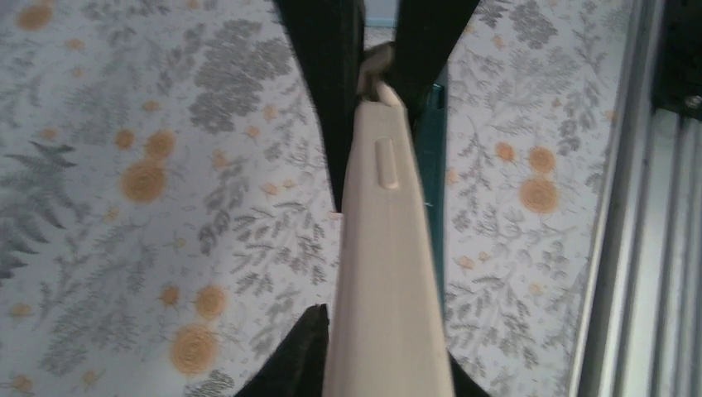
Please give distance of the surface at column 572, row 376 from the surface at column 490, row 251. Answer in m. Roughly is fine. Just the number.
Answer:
0.13
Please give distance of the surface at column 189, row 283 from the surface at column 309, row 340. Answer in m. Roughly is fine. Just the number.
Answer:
0.30
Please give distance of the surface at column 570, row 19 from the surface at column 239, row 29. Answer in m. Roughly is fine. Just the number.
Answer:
0.40
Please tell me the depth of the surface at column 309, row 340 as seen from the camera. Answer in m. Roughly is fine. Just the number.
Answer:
0.07
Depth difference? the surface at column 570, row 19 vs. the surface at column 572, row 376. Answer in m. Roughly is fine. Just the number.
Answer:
0.12
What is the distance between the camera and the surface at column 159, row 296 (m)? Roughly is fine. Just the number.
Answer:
0.33
